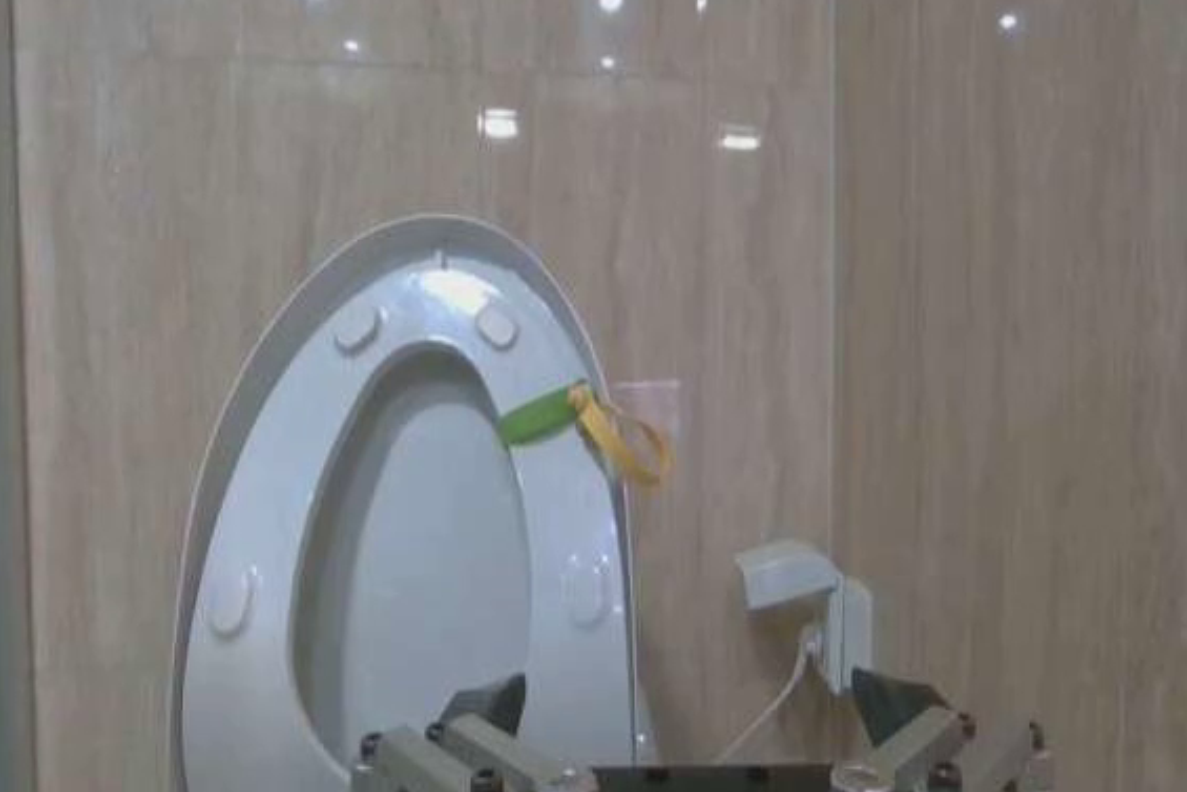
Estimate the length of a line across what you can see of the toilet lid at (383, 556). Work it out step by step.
Physical span ≈ 36.6 cm
Edge pixels: (183, 566), (626, 544)
Span in the image = √((626 - 183)² + (566 - 544)²) = 444 px
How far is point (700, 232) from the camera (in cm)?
93.6
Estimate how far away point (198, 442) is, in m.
0.889
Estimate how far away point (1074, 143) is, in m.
0.473
